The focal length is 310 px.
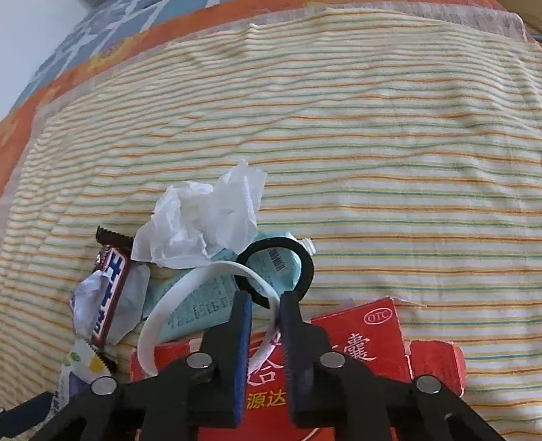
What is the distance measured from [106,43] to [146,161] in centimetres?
52.3

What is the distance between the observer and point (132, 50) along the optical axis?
0.377 m

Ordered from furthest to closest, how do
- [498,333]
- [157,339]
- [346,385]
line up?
[157,339]
[498,333]
[346,385]

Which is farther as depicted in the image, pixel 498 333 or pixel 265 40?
pixel 265 40

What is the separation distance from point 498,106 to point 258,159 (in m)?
0.177

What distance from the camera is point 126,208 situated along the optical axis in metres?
0.209

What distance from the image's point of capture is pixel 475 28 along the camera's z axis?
0.208 metres

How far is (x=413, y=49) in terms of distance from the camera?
208 millimetres

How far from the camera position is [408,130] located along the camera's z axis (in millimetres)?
176

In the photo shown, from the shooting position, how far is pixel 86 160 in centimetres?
25.3

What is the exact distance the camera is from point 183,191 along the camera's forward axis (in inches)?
6.20

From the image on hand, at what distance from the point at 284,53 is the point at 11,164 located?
17.90 inches

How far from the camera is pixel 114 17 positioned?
24.82 inches

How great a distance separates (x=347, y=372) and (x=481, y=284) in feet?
0.336

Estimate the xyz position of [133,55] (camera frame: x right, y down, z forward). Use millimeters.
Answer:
(-194, -235, 367)

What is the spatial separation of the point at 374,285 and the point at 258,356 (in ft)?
0.215

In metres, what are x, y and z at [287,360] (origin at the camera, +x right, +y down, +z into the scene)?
(0.005, 0.040, 0.083)

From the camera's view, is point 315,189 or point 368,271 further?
point 315,189

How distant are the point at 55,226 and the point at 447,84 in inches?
13.25

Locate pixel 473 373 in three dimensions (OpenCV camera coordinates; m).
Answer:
(0.095, 0.072, 0.110)

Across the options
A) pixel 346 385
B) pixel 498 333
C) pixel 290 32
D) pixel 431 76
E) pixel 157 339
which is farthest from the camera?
pixel 290 32

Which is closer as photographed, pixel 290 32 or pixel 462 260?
pixel 462 260

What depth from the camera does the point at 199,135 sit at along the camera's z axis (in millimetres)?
221
